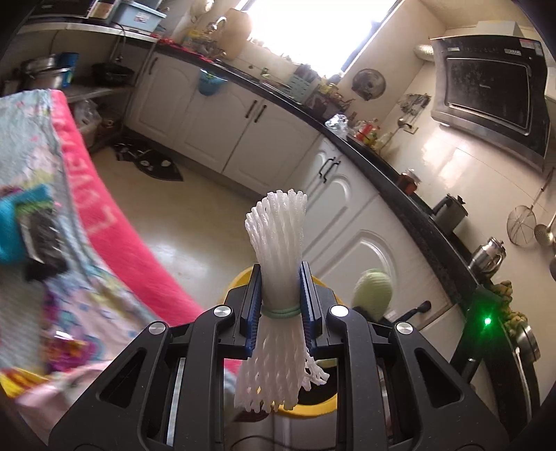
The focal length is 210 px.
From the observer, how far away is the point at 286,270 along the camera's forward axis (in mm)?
109

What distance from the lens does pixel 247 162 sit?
1.380 m

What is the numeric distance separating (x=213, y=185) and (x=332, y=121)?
3.069ft

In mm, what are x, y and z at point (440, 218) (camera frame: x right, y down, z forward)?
(689, -9, 711)

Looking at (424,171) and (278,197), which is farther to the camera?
(424,171)

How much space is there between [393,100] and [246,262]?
1.879 m

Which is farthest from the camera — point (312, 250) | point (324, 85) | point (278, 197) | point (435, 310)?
point (324, 85)

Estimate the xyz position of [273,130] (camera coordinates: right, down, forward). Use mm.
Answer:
(-25, -567, 1257)

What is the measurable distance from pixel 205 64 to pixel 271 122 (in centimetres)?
57.6

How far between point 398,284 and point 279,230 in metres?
0.390

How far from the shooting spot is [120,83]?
837 mm

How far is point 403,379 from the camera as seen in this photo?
0.141 feet

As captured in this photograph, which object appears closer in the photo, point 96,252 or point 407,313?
point 96,252

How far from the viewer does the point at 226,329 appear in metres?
0.071

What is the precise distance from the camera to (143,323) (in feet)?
0.467

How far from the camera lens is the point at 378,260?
469mm

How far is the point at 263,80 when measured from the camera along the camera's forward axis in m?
1.387

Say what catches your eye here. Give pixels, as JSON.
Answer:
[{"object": "pale green elastic band", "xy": [280, 311]}, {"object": "white foam net sleeve", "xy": [278, 250]}]
